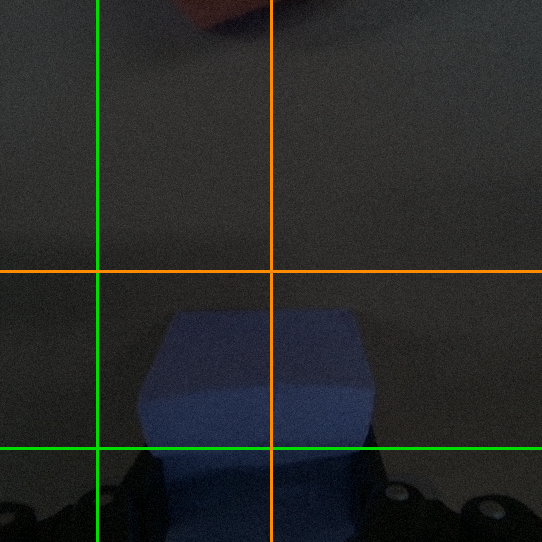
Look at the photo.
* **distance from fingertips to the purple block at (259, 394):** 41 millimetres
